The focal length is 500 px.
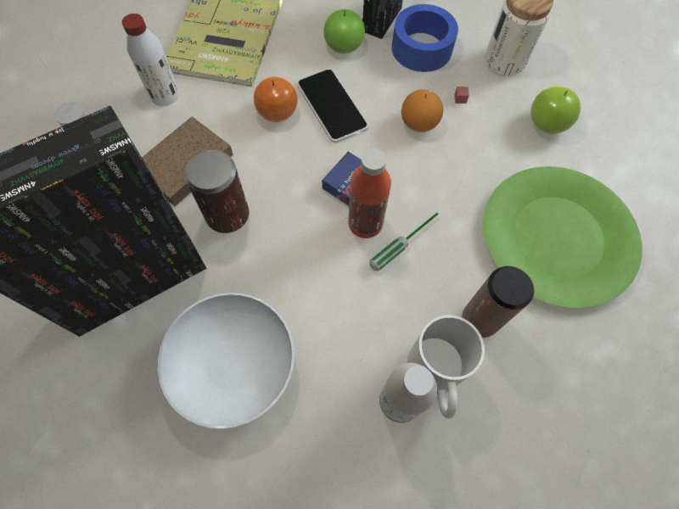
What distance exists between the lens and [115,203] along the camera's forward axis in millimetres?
502

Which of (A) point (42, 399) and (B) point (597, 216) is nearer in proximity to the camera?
(A) point (42, 399)

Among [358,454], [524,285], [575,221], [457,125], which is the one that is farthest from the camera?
[457,125]

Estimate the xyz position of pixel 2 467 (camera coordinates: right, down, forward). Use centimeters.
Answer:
(-41.1, 25.9, 61.3)

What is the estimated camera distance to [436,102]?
30.56 inches

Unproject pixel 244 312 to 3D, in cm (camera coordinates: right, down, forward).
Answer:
(-12.8, 7.8, 67.6)

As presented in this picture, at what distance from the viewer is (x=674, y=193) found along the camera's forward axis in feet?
2.564

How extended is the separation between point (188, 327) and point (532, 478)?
0.471 m

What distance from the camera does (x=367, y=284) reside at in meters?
0.714

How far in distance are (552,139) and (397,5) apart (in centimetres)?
36.5

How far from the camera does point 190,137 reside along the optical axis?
0.781m

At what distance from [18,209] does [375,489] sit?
488 millimetres

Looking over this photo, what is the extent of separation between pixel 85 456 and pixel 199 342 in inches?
7.48

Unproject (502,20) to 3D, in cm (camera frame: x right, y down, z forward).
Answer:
(25.7, -36.9, 79.4)

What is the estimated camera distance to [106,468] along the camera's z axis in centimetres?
61.3

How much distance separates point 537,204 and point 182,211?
1.770 ft

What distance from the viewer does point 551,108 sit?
2.530ft

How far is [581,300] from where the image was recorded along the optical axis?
69.5 cm

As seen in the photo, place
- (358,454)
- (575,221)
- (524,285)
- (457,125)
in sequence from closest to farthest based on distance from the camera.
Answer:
(524,285)
(358,454)
(575,221)
(457,125)

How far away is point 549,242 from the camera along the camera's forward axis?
74.1 centimetres

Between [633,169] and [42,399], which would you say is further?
[633,169]

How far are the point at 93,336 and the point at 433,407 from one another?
18.19 inches
